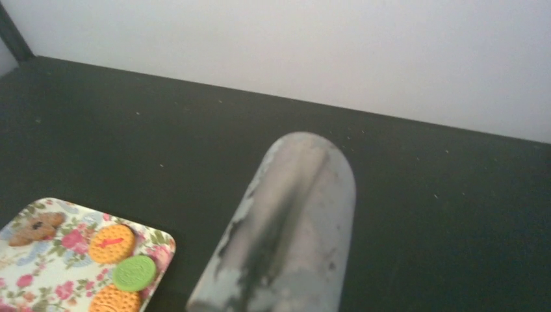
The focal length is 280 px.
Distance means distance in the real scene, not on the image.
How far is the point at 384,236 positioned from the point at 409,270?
4.7 centimetres

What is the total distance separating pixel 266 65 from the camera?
1.822ft

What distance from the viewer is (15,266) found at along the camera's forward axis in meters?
0.322

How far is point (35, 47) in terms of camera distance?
0.679 meters

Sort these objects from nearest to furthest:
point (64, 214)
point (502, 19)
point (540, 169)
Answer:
1. point (64, 214)
2. point (502, 19)
3. point (540, 169)

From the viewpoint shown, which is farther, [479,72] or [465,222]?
[479,72]

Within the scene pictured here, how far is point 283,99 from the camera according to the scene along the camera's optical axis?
0.566m

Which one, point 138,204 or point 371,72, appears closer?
point 138,204

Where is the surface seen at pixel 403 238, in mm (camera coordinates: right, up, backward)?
(169, -106, -361)

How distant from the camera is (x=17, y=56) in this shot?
675mm

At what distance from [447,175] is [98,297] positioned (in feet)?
1.617

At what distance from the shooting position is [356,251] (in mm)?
349

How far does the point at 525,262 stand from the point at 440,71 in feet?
1.017

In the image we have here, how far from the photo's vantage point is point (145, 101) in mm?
550

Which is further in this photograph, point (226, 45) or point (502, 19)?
point (226, 45)

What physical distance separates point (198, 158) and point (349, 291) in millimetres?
286

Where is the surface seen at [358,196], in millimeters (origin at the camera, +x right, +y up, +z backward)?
(125, -58, -407)

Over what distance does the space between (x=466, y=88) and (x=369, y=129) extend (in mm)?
181

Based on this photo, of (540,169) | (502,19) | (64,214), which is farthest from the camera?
(540,169)

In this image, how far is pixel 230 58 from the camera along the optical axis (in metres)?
0.564

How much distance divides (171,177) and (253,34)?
298 mm

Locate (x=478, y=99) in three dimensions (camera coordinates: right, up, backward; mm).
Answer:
(368, 103, -497)

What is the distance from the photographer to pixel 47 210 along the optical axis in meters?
0.371
